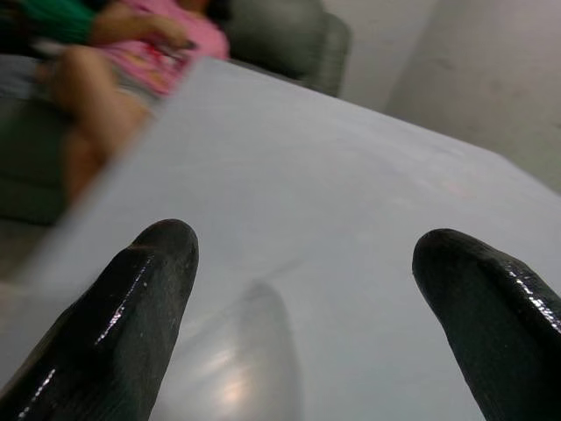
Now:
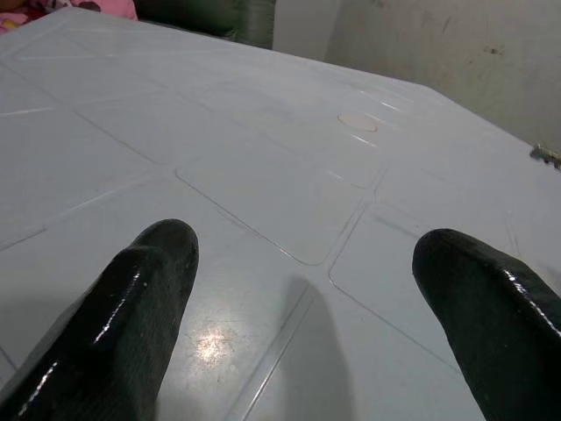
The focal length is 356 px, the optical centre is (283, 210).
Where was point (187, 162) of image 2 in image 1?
[356, 219]
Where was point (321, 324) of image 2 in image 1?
hidden
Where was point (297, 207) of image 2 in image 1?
hidden
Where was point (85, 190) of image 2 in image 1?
[306, 237]
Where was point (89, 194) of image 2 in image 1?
[311, 240]
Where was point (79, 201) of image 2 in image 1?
[308, 246]
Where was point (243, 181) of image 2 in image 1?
[401, 241]
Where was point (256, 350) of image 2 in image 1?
hidden
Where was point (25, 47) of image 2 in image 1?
[198, 98]
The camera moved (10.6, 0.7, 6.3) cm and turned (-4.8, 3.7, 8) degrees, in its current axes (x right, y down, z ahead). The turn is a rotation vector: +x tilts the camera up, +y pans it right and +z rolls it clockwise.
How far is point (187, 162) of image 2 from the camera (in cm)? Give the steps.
In image 1: (356, 219)
Lens distortion: small
Corrected for the turn = (356, 219) rotated by (4.8, -3.7, -8) degrees = (331, 181)
Disparity in x = 331 - 187 = 144 px
Pixels from centre = 331 - 283 = 48 px
Depth = (focal length * move right - pixels from centre * move ahead) / disparity = (356 * 10.6 - 48 * 6.3) / 144 = (3773.6 - 302.4) / 144 = 3471.2 / 144 = 24.1 cm
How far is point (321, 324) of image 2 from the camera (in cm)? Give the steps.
In image 1: hidden, so can't triangulate
Depth by eye: about 15.0 cm
